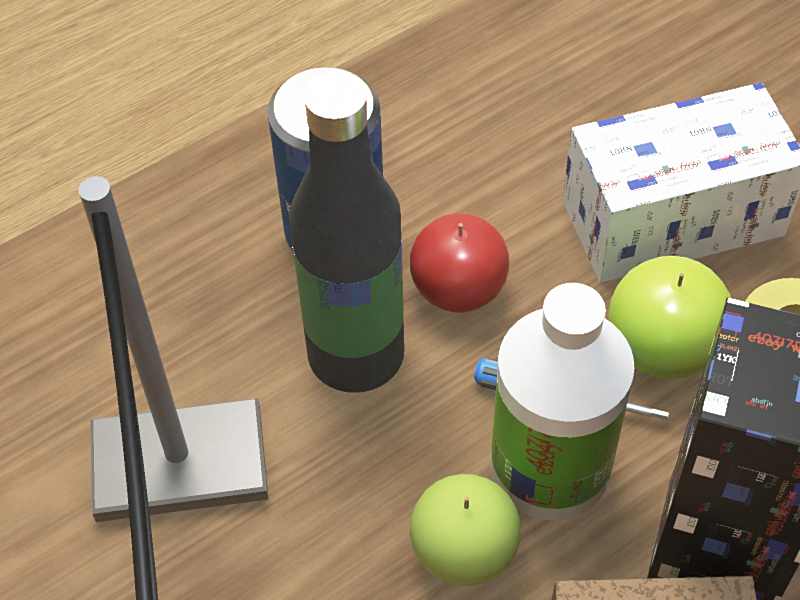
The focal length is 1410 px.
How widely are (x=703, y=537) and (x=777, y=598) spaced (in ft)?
0.213

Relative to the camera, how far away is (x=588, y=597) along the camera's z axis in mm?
703

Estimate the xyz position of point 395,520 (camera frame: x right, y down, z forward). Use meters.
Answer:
(-0.003, 0.126, 0.804)

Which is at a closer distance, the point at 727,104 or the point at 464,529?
the point at 464,529

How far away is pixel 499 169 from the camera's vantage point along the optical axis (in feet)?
3.113

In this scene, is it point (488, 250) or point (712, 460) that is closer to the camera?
point (712, 460)

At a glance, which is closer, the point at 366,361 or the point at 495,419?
the point at 495,419

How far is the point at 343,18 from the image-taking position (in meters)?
2.123

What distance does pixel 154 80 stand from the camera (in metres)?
2.058

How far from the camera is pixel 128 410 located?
628 mm

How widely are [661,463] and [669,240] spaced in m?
0.144

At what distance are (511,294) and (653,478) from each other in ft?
0.496

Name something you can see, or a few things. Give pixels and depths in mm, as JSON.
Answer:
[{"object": "bottle", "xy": [347, 244], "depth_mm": 733}]

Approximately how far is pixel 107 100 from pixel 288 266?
121.4 cm

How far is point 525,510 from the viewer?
31.55 inches

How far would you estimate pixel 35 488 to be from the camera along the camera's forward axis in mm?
820

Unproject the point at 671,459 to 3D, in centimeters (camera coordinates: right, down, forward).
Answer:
(15.9, 9.3, 82.3)

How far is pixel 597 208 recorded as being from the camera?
0.860 metres
